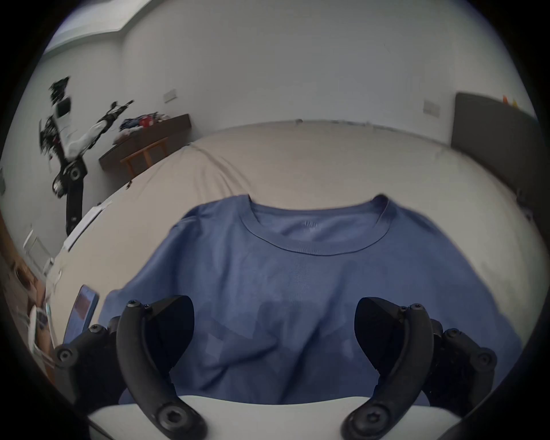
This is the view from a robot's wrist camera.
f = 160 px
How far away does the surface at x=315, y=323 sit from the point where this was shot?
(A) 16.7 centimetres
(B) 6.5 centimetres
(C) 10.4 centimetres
(C) 10.4 centimetres

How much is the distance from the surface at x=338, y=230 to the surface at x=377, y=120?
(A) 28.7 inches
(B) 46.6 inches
(B) 46.6 inches

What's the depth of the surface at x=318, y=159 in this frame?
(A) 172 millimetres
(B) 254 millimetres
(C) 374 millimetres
(C) 374 millimetres

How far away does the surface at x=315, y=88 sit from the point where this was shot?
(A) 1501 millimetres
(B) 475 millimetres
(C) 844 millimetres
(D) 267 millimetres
(C) 844 millimetres

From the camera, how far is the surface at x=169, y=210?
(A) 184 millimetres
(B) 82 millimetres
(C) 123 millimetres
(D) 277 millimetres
(D) 277 millimetres

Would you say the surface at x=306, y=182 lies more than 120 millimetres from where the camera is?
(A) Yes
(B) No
(A) Yes

